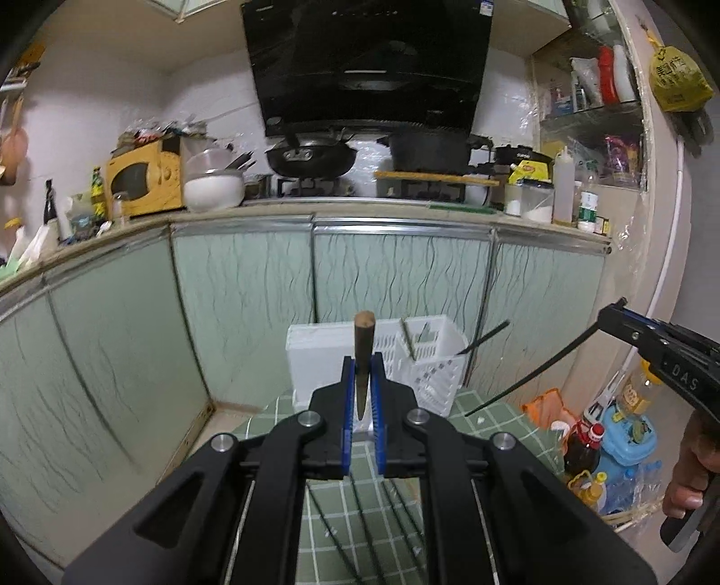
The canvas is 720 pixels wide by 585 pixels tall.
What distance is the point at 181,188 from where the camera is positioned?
803 millimetres

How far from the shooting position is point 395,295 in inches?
27.74

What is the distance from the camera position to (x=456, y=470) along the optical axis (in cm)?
5.5

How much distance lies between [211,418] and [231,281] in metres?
0.60

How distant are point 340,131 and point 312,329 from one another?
0.74 m

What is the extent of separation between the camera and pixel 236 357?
0.82 metres

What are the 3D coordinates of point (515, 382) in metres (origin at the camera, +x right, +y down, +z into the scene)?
(0.507, 0.275, 0.772)

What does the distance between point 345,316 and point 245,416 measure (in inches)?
24.14

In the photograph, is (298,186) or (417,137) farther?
(298,186)

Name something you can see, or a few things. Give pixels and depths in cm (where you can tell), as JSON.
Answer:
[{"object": "white slotted utensil holder", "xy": [423, 360]}, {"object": "brown wooden chopstick", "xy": [362, 342]}, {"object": "blue container", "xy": [630, 441]}, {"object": "green checked table", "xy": [473, 401], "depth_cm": 48.9}]

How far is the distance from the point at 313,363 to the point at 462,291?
1.581 ft

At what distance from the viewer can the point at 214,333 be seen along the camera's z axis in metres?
0.79

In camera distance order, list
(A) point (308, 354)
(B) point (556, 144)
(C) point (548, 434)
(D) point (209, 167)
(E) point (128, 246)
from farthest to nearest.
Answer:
(B) point (556, 144) → (D) point (209, 167) → (E) point (128, 246) → (C) point (548, 434) → (A) point (308, 354)

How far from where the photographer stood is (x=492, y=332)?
32.1 cm

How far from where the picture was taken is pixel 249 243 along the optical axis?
0.67 m

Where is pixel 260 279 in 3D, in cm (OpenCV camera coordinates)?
(-26.5, -4.9, 70.9)

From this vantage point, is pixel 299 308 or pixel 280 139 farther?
pixel 280 139

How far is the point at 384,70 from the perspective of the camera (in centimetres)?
76.8
